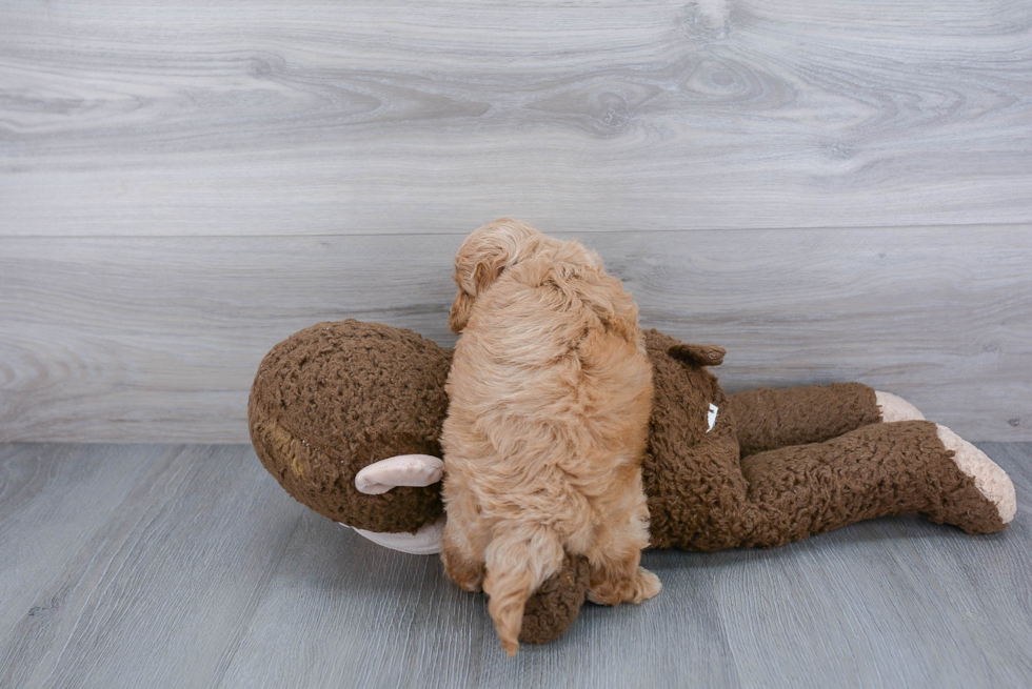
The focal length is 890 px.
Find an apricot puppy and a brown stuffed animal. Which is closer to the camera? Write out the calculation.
Apricot puppy: at (542, 423), depth ~ 59.1 cm
Brown stuffed animal: at (691, 467), depth ~ 67.6 cm
Comparison: 59.1 < 67.6
Answer: apricot puppy
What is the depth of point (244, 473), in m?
0.853
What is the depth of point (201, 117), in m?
0.788
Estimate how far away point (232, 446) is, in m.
0.905
